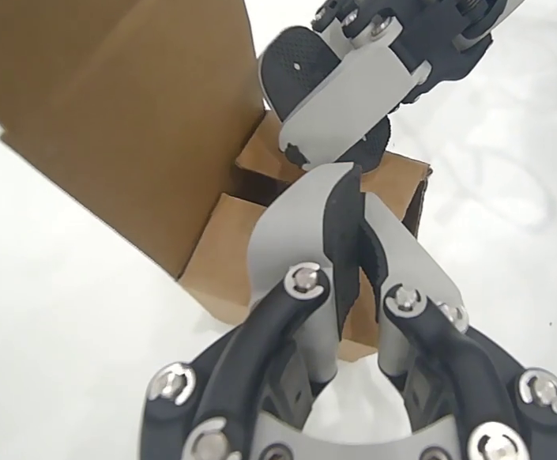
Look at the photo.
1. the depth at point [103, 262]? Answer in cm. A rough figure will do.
24 cm
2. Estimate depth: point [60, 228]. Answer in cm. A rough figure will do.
24 cm
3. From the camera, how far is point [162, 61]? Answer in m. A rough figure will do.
0.11 m
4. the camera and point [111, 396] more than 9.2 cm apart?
Yes
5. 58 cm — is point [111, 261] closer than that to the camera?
Yes
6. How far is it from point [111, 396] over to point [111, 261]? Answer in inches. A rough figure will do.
3 in
